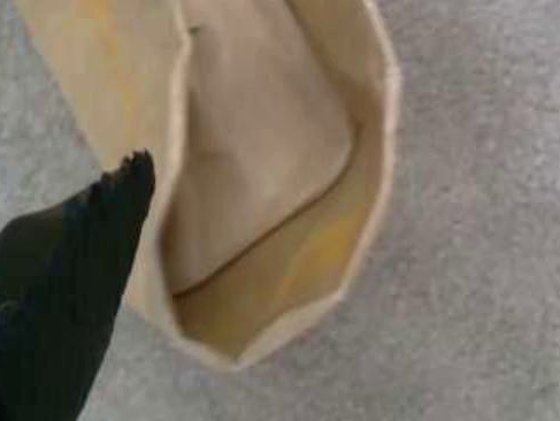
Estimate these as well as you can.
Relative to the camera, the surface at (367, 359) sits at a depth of 7.6in.
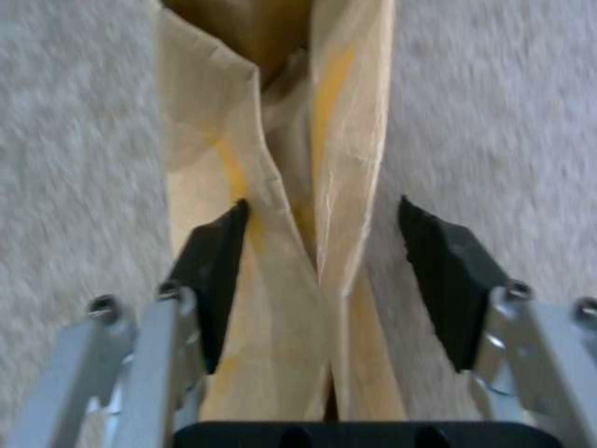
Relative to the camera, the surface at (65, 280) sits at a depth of 5.9in.
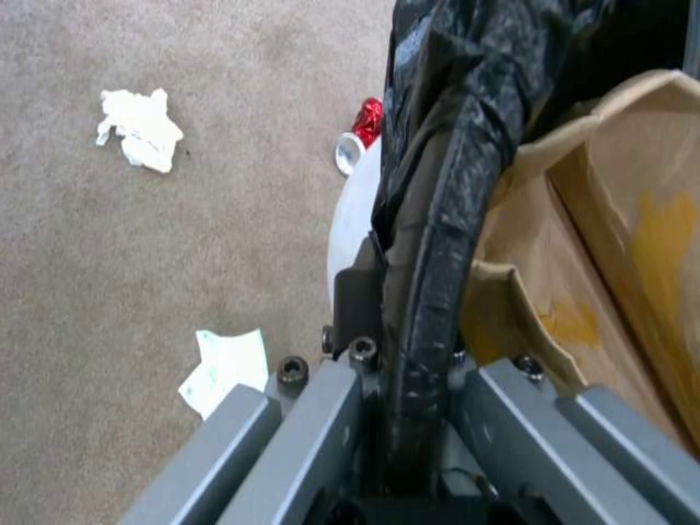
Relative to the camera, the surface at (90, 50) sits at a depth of 19.6in.
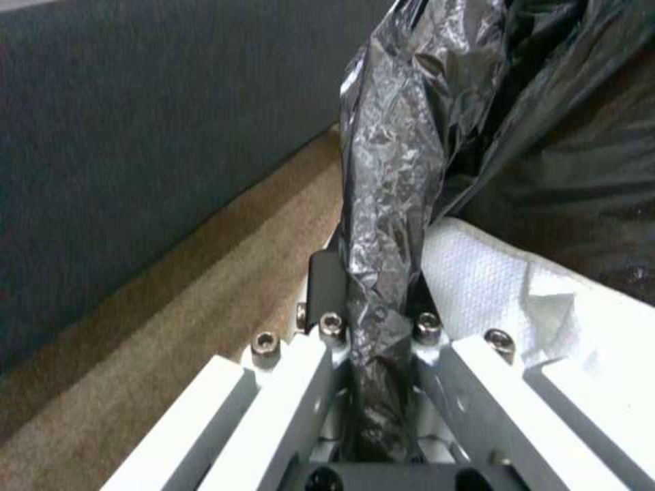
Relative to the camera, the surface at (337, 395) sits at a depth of 3.8in.
